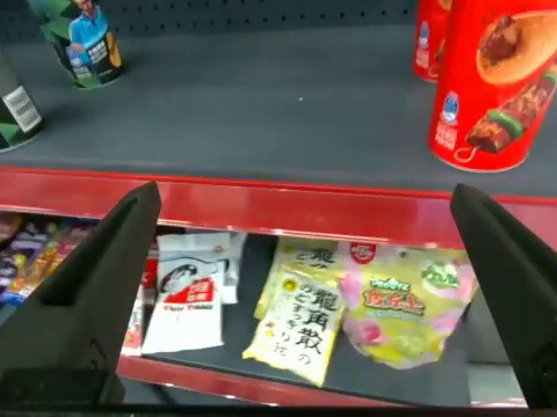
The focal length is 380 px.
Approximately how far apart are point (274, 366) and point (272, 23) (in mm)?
491

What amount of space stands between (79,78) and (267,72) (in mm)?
207

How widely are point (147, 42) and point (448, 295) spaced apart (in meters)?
0.51

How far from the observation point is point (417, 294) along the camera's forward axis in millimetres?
485

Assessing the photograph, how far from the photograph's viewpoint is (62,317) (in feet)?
0.24

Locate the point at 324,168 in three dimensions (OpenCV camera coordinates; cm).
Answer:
(3.2, -2.8, 26.8)

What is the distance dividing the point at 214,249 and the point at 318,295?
0.21 m

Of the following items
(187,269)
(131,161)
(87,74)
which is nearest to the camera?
(131,161)

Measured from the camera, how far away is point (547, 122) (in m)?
0.28

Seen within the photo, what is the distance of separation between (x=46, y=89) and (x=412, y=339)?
1.849 feet

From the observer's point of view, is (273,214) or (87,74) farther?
(87,74)

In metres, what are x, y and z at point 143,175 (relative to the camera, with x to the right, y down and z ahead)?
(-0.105, -0.026, 0.297)

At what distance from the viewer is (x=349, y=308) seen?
54.8 cm

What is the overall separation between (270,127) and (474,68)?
0.513 feet

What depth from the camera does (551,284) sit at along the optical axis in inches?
3.41

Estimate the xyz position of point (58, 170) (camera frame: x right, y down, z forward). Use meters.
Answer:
(-0.185, -0.032, 0.319)

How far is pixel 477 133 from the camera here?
23.2 centimetres

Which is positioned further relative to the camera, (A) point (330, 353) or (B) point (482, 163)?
(A) point (330, 353)

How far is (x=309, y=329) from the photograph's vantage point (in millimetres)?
608

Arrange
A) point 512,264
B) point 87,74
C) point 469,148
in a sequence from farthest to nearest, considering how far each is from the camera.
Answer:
point 87,74, point 469,148, point 512,264

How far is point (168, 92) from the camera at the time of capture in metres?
0.40

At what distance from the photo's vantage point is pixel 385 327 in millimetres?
532

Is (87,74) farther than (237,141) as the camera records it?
Yes
